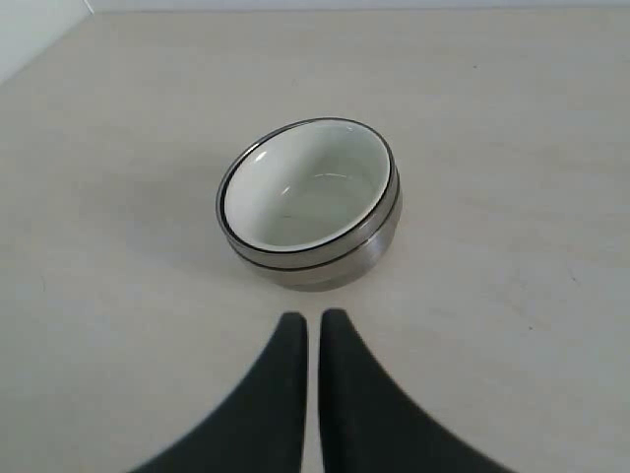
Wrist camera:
What is the distance between the camera and point (176,198)?
A: 0.518 meters
B: 0.270 meters
A
Estimate the distance between the camera and point (427,261).
A: 0.558 meters
B: 0.383 meters
B
So how far is point (211,39) from point (410,283)?
A: 1.950 meters
B: 0.543 meters
C: 0.831 meters
D: 1.273 meters
B
Which is nearer in depth, point (201,191) or point (410,283)?
A: point (410,283)
B: point (201,191)
A
Is point (550,171) farther from the camera than point (211,39)?
A: No
B: Yes
A
Let me know whether point (414,375) is farther from the camera than 0.8 meters.
A: No
B: Yes
A
